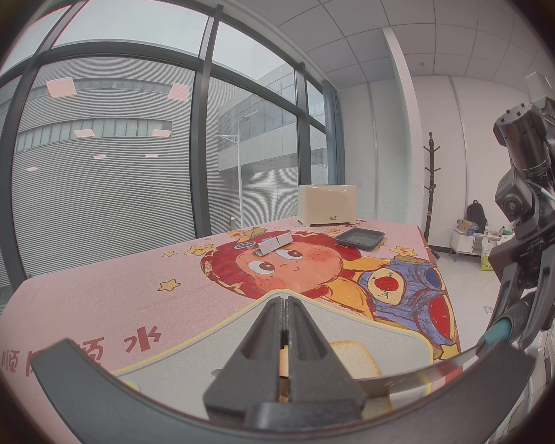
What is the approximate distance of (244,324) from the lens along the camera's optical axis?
0.15 m

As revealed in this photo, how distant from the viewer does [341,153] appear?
2.52m

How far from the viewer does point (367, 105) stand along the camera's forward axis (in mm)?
2117

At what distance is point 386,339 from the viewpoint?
10.9cm

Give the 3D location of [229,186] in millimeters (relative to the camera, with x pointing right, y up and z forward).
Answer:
(-411, 302, 1287)

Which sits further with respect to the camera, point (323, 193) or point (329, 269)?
point (323, 193)

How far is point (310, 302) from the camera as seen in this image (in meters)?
0.18

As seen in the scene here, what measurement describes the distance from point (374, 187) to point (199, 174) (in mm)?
2604

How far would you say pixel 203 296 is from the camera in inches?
7.72

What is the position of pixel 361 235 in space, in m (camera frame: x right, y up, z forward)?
(0.245, -0.041, 0.426)

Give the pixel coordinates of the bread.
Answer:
(354, 358)

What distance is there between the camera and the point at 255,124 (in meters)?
1.43

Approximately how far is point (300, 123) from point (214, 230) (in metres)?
1.79

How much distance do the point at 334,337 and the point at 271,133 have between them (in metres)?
1.85

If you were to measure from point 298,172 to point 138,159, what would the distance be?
1749mm

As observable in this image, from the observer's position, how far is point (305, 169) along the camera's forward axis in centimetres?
205.4

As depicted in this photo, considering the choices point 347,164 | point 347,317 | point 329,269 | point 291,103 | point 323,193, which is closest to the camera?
point 347,317

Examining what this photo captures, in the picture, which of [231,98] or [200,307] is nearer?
[200,307]
